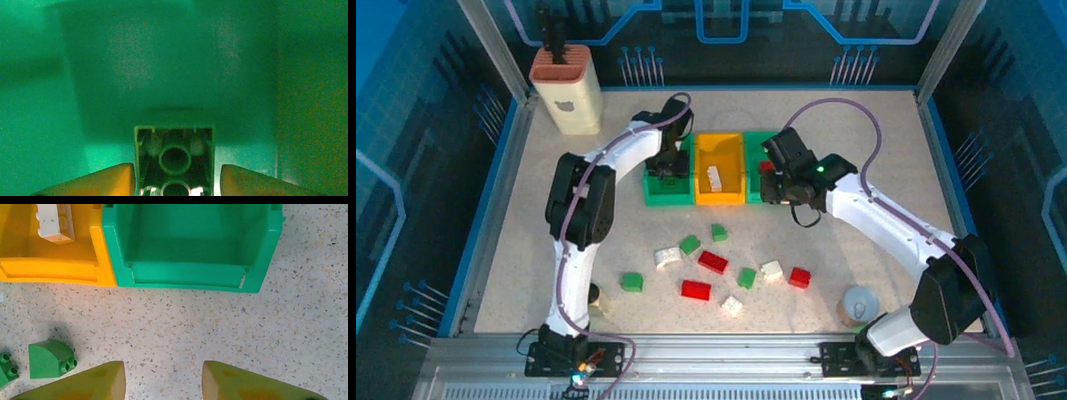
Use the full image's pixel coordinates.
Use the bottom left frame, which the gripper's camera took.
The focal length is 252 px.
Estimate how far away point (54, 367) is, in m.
0.224
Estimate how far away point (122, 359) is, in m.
0.248
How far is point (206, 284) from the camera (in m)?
0.209
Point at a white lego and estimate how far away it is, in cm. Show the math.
Pixel: (53, 207)
Edges: (37, 208), (71, 204)
Apparent size = √((71 − 37)² + (208 − 204)²) = 34 px
Physical size ≈ 3.4 cm
Depth = focal length × physical size ÷ apparent size = 252 × 3.4 ÷ 34 = 25.2 cm
